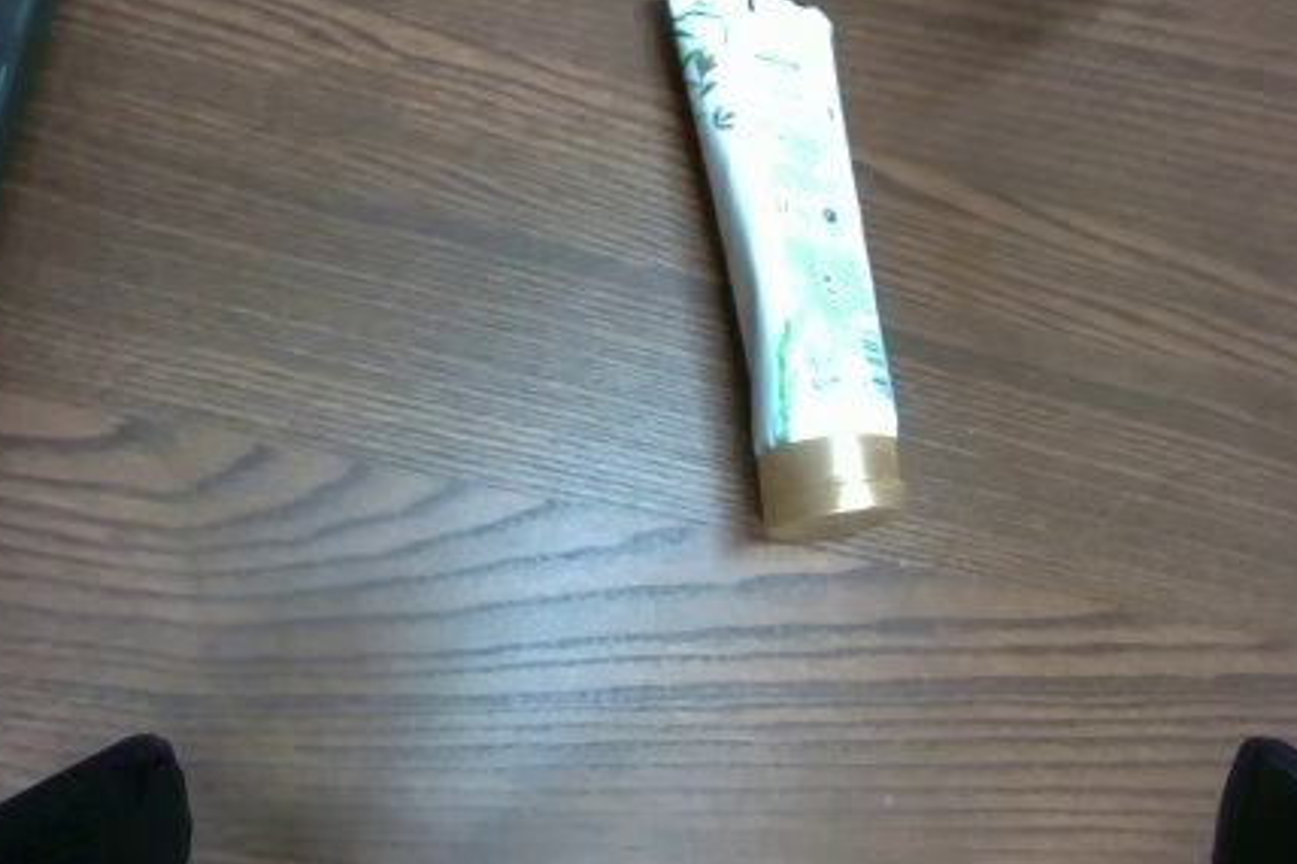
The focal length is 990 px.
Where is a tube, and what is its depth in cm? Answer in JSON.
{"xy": [753, 37], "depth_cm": 35.7}
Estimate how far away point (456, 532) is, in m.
0.323
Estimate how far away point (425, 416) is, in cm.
32.8
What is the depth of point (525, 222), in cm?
35.1
